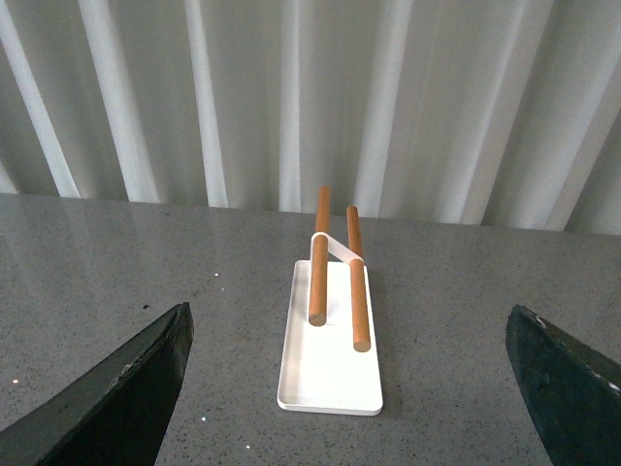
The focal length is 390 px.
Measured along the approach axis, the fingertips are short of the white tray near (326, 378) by 210 mm.
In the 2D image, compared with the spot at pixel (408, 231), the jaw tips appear lower.
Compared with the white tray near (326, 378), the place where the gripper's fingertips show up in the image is higher.
